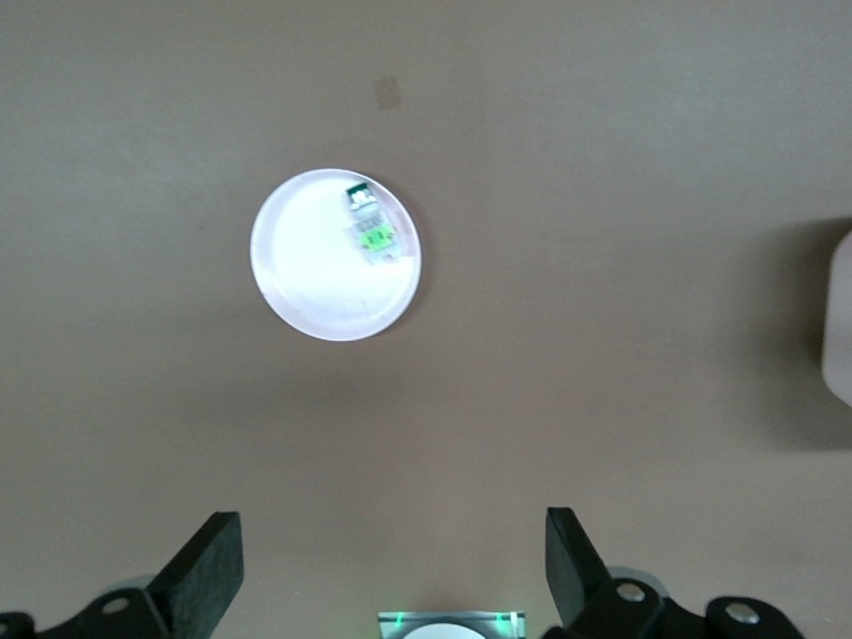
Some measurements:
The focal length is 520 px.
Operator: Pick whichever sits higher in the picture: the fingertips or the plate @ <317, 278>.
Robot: the plate @ <317, 278>
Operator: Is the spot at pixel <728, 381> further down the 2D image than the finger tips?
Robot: no
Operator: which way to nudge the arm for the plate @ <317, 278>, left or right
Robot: left
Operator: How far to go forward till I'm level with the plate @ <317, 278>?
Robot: 0.421 m
